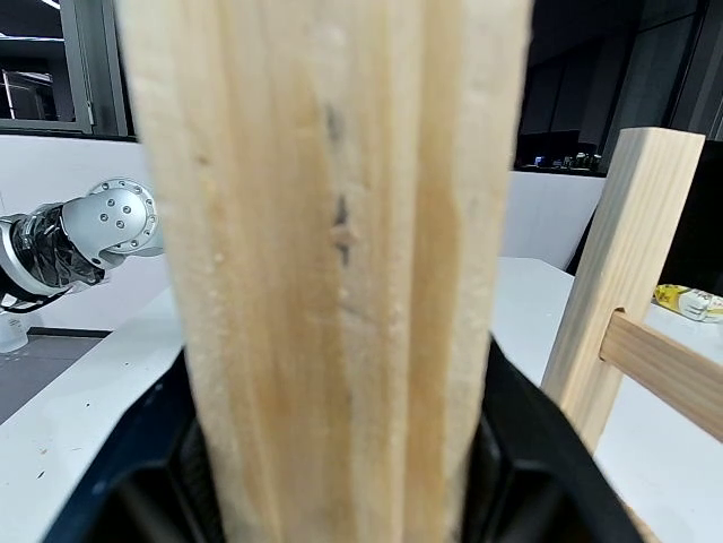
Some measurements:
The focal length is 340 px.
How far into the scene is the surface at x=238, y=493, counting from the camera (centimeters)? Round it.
6 centimetres

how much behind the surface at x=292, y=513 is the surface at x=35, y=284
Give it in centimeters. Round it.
23 centimetres

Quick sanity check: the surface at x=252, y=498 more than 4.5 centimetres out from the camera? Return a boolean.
True

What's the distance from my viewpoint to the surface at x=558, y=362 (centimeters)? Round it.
19 centimetres

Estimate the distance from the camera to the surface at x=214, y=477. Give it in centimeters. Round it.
6 centimetres

